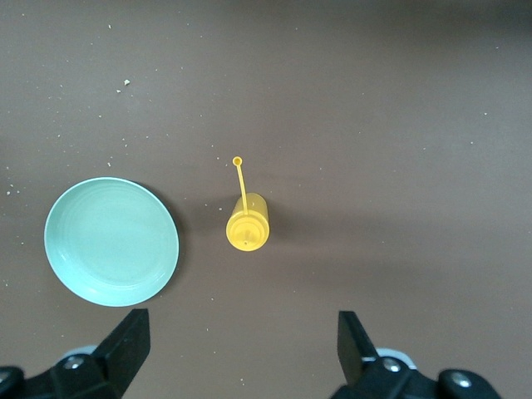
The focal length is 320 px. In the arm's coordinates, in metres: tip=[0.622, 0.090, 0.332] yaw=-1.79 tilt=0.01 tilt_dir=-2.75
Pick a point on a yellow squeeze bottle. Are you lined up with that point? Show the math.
Yellow squeeze bottle: at (248, 228)
Going straight down, the gripper lands at: (255, 234)
Gap right in the image: about -0.008 m
Gap up in the image: about 0.007 m
Image right, in the arm's axes = (cos(yaw), sin(yaw)) = (cos(-1.79), sin(-1.79)) = (-0.217, -0.976)
Image up, in the arm's axes = (-sin(yaw), cos(yaw)) = (0.976, -0.217)
Move = gap right * image right + gap up * image up = -0.008 * (-0.217, -0.976) + 0.007 * (0.976, -0.217) = (0.009, 0.006) m
Target = tip + move = (0.622, 0.090) + (0.009, 0.006) = (0.631, 0.096) m
Distance to move = sqrt(0.009^2 + 0.006^2) = 0.011 m
Lined up (within 0.02 m)? 0.011 < 0.02, so yes
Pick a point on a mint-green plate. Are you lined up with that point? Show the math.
Mint-green plate: at (111, 241)
Going straight down, the gripper lands at: (255, 234)
Gap right in the image: about -0.225 m
Gap up in the image: about -0.041 m
Image right, in the arm's axes = (cos(yaw), sin(yaw)) = (cos(-1.79), sin(-1.79)) = (-0.217, -0.976)
Image up, in the arm's axes = (-sin(yaw), cos(yaw)) = (0.976, -0.217)
Move = gap right * image right + gap up * image up = -0.225 * (-0.217, -0.976) + (-0.041) * (0.976, -0.217) = (0.009, 0.228) m
Target = tip + move = (0.622, 0.090) + (0.009, 0.228) = (0.631, 0.318) m
Distance to move = sqrt(0.009^2 + 0.228^2) = 0.228 m
Lined up (within 0.02 m)? 0.228 >= 0.02, so no
